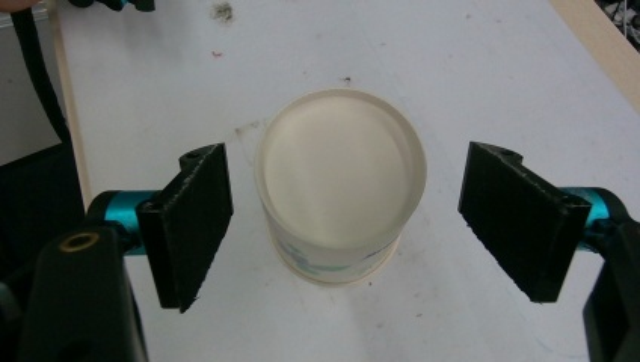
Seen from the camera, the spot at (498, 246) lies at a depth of 9.4cm.
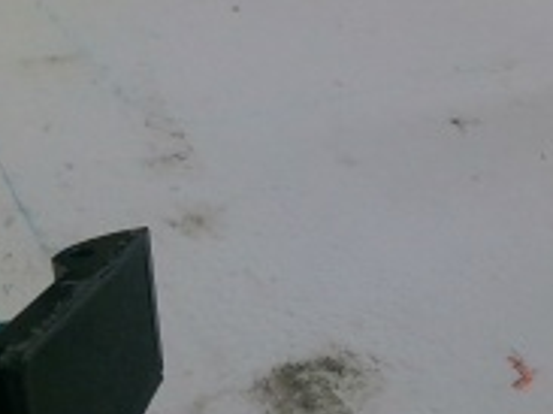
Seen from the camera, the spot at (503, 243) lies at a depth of 20.8cm.
